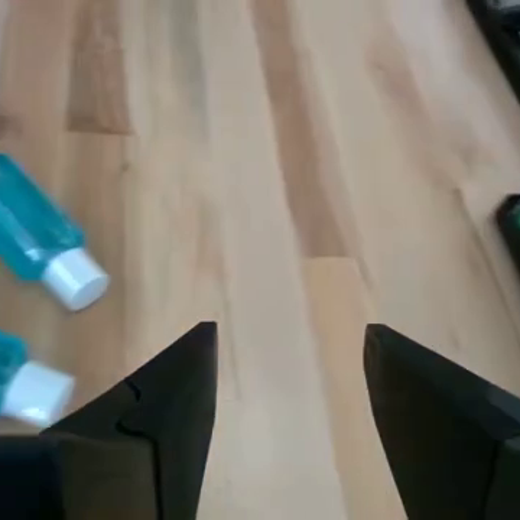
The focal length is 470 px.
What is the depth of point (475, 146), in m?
0.35
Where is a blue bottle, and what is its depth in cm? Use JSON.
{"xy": [31, 231], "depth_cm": 22.0}
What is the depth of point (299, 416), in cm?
22.6
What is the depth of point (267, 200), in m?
0.28
